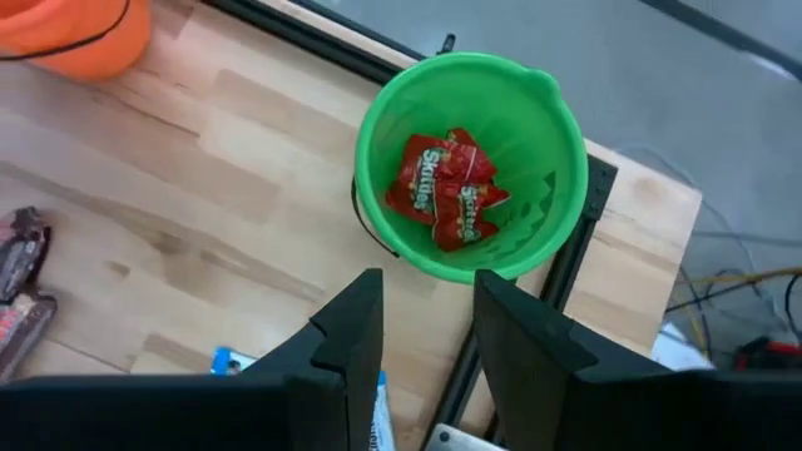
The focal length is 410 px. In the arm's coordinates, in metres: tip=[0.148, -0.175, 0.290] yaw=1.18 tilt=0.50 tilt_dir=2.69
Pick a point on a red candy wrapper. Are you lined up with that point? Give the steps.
Red candy wrapper: pixel (460, 229)
Spot straight below the gripper: (398, 284)
Offset right in the image ≈ 0.054 m
Offset up in the image ≈ 0.049 m
Image right, in the arm's axes = (cos(yaw), sin(yaw)) = (cos(1.18), sin(1.18)) = (0.381, 0.925)
Image up, in the arm's axes = (-sin(yaw), cos(yaw)) = (-0.925, 0.381)
Move = offset right × image right + offset up × image up = 0.054 × (0.381, 0.925) + 0.049 × (-0.925, 0.381) = (-0.025, 0.069) m
Target = tip + move = (0.148, -0.175) + (-0.025, 0.069) = (0.123, -0.106) m
Distance to move = √((-0.025)² + 0.069²) = 0.073 m
Lined up (within 0.02 m)? 0.073 ≥ 0.02, so no
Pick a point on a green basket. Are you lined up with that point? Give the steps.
Green basket: pixel (474, 92)
Spot straight below the gripper: (398, 284)
Offset right in the image ≈ 0.057 m
Offset up in the image ≈ 0.155 m
Image right, in the arm's axes = (cos(yaw), sin(yaw)) = (cos(1.18), sin(1.18)) = (0.381, 0.925)
Image up, in the arm's axes = (-sin(yaw), cos(yaw)) = (-0.925, 0.381)
Move = offset right × image right + offset up × image up = 0.057 × (0.381, 0.925) + 0.155 × (-0.925, 0.381) = (-0.122, 0.112) m
Target = tip + move = (0.148, -0.175) + (-0.122, 0.112) = (0.026, -0.063) m
Distance to move = √((-0.122)² + 0.112²) = 0.166 m
Lined up (within 0.02 m)? 0.166 ≥ 0.02, so no
